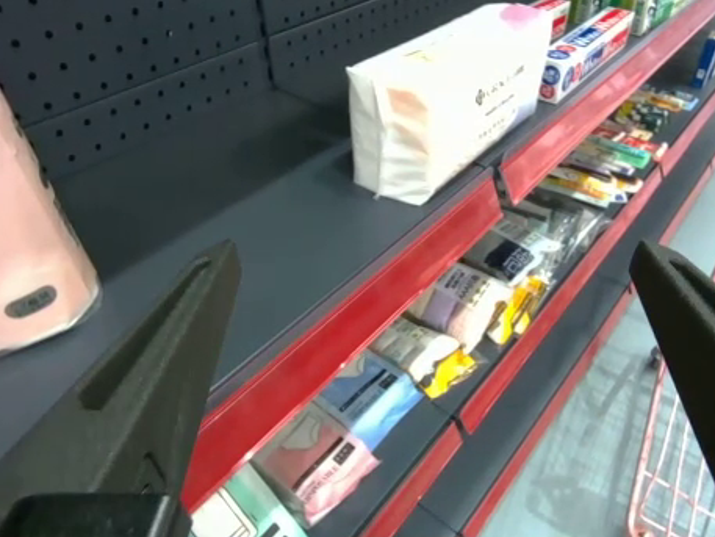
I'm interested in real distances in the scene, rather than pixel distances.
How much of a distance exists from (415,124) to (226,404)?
0.23m

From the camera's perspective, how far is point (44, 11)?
0.46 meters

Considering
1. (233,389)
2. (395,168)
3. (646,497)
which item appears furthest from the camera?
(646,497)

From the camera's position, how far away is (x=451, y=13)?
824mm

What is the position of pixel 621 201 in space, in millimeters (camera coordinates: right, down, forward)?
(591, -151, 1096)

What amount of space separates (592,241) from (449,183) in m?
0.69

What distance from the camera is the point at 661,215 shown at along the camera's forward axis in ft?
5.34

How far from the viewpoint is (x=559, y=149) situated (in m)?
0.53

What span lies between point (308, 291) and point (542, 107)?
354 mm

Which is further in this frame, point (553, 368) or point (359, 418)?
point (553, 368)

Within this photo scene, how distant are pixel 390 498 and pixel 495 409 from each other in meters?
0.57

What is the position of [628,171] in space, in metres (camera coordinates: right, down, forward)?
(0.644, -0.231, 1.166)

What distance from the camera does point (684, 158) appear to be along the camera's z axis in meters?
1.82

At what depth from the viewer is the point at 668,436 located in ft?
4.03

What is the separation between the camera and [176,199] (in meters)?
0.46

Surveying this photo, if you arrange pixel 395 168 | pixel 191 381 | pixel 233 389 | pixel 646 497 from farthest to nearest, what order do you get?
pixel 646 497, pixel 395 168, pixel 233 389, pixel 191 381

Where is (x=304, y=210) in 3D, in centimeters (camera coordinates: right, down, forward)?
(-4.2, -4.8, 42.5)

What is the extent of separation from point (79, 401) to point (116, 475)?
0.59 inches

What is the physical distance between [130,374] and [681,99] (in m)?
1.71

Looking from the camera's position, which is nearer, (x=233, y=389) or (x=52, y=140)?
(x=233, y=389)

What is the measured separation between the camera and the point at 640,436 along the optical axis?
1253mm

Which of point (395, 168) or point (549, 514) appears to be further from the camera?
point (549, 514)

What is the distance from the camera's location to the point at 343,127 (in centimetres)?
53.5
